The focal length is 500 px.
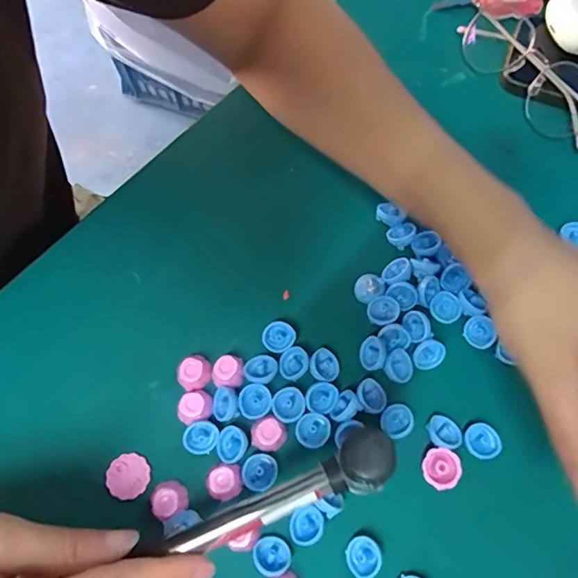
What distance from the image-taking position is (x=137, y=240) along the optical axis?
0.32m

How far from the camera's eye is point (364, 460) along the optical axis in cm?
20.2

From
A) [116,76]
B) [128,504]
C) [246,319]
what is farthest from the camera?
[116,76]

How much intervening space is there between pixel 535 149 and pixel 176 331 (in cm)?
28.6

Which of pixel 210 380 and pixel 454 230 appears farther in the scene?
pixel 210 380

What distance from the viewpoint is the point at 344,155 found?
0.29 m

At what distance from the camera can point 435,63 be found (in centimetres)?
38.3

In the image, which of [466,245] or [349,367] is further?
[349,367]

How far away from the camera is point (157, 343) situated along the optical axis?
0.31 m

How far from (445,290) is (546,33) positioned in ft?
0.74

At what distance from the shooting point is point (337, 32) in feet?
0.94

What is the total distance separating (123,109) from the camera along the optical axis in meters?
1.21

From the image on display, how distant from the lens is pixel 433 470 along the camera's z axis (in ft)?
0.88

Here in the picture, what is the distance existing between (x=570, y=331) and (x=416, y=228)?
134 mm

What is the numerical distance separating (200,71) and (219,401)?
814 mm

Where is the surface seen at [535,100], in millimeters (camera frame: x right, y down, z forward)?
(180, -138, 361)

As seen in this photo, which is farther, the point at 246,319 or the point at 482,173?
the point at 246,319

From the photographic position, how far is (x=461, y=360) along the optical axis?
11.78 inches

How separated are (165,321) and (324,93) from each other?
0.17 metres

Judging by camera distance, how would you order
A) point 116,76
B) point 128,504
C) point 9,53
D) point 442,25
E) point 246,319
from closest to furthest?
point 9,53
point 128,504
point 246,319
point 442,25
point 116,76

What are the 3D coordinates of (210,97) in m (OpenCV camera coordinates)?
(-0.165, -0.400, 1.035)

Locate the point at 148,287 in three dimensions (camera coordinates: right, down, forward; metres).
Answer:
(-0.090, -0.001, 0.318)

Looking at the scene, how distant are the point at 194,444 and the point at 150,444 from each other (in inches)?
1.04
